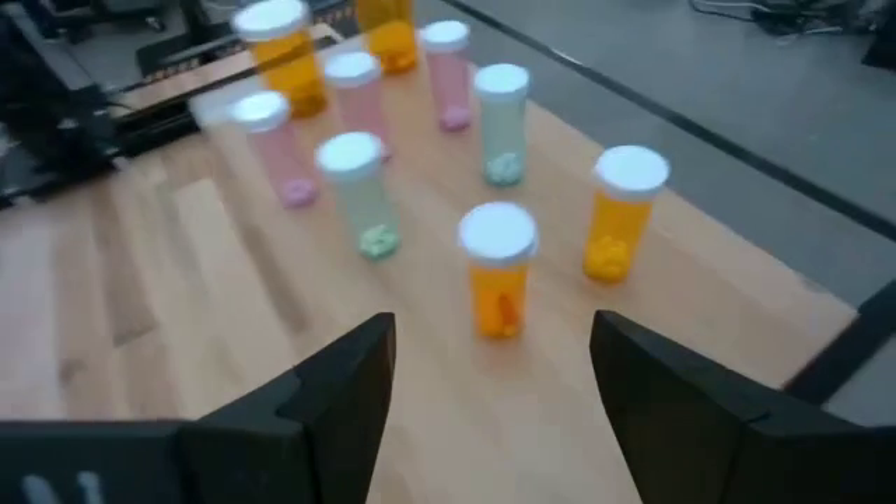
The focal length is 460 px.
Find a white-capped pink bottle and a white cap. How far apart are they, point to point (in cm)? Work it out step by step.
White-capped pink bottle: pixel (259, 112), depth ≈ 21.9 cm
White cap: pixel (496, 230), depth ≈ 15.8 cm
Difference in the image plane ≈ 12.5 cm
Depth difference = 21.9 − 15.8 = 6.1 cm
Distance = √(difference in the image plane² + depth difference²) = √(12.5² + 6.1²) = 13.9 cm
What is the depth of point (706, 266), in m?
0.212
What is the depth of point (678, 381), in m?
0.071
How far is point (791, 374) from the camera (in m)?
0.176
